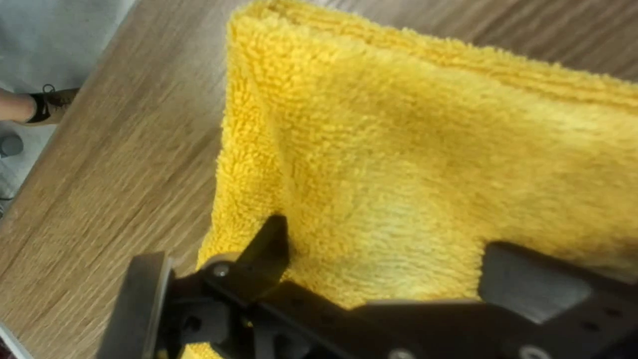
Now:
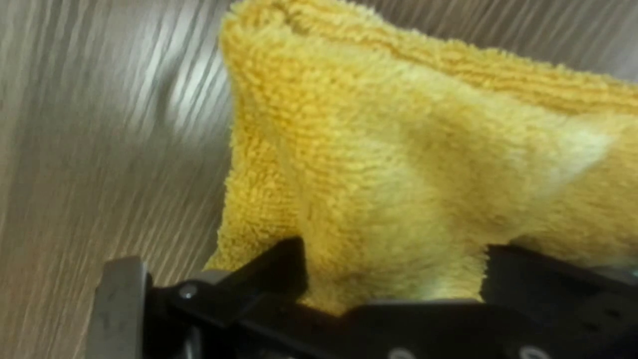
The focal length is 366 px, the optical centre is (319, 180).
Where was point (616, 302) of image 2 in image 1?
on the gripper
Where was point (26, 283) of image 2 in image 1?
hidden
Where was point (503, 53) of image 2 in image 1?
moved
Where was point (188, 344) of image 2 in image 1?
on the gripper
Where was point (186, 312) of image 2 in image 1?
on the gripper
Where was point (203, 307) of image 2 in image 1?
on the gripper
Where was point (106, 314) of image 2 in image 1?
on the gripper
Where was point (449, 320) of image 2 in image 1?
on the gripper
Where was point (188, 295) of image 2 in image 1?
on the gripper
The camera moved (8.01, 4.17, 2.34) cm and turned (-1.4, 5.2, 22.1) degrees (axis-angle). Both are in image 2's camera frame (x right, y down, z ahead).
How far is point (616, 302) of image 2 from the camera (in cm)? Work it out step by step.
Match in image 1: it moves with the camera, so can't triangulate
Depth: about 8.4 cm
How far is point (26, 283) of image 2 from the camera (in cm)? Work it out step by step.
Match in image 1: hidden, so can't triangulate
Depth: about 16.2 cm
